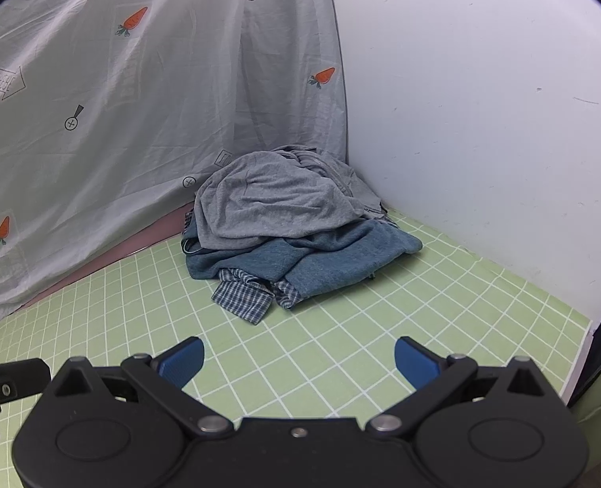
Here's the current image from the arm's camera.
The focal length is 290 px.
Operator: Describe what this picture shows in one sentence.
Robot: A pile of crumpled clothes lies on a tiled surface in a corner, with a patterned curtain behind it and a black gripper with blue pads in the foreground.
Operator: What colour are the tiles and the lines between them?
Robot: Pale green with white lines
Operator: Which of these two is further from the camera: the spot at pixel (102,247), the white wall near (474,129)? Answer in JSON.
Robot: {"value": "spot at pixel (102,247)"}
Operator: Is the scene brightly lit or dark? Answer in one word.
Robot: Bright
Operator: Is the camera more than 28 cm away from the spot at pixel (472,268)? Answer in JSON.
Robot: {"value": true}
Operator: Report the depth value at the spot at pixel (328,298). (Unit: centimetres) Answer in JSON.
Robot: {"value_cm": 40.0}
